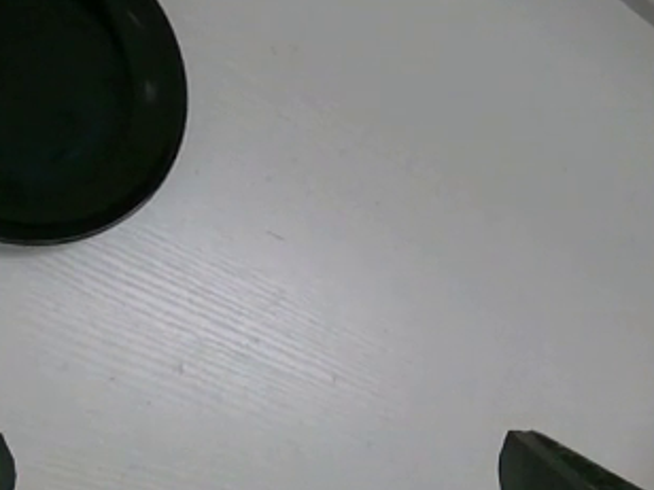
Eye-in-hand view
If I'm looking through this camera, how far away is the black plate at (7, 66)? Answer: 36.9 cm
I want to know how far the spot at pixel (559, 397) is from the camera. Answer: 52.5 cm
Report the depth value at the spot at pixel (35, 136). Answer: 37.0 cm
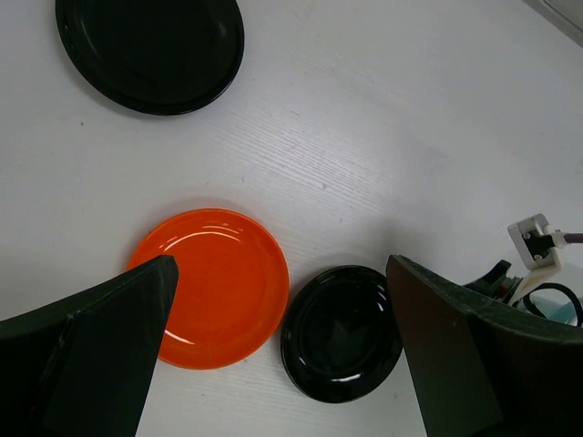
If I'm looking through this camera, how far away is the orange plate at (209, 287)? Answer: 34.2 cm
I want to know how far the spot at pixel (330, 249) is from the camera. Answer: 38.8 cm
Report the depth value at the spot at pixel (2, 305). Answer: 29.1 cm
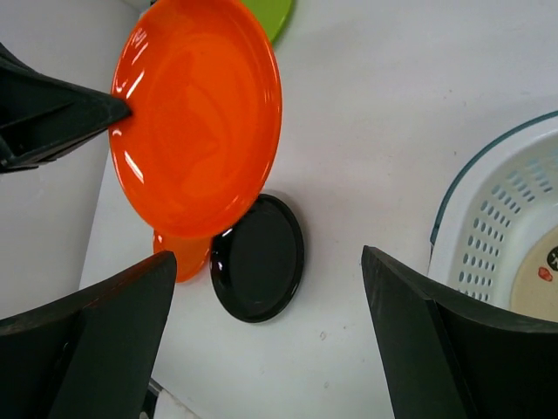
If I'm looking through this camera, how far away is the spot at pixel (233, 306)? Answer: 41.6 cm
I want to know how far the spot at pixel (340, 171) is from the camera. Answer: 36.6 cm
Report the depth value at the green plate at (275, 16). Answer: 47.0 cm
